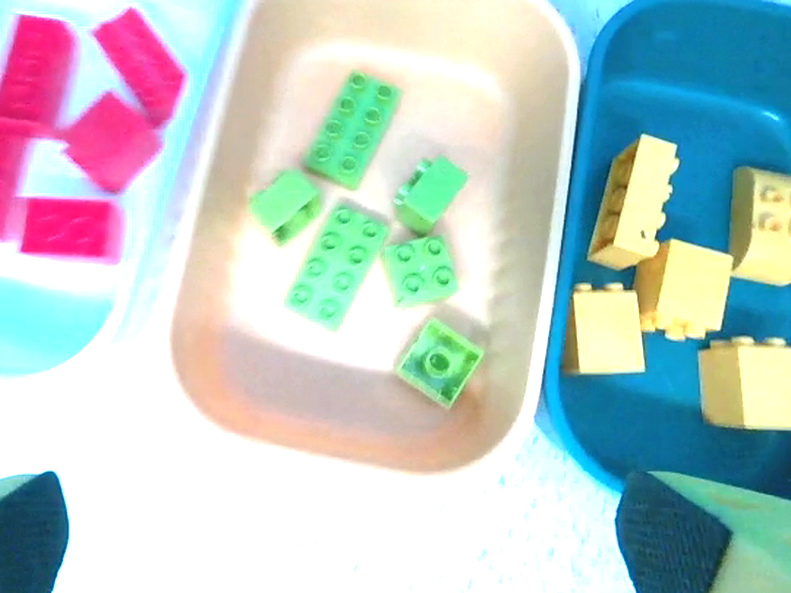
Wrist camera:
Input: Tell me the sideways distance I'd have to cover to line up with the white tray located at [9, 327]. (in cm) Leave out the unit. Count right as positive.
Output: -17.5
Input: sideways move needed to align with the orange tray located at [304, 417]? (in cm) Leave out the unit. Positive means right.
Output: -1.7
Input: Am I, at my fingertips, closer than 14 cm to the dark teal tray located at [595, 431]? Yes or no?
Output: no
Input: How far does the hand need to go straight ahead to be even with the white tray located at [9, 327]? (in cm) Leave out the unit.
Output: 19.5
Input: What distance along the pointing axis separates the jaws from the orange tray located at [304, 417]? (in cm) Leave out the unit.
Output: 16.8
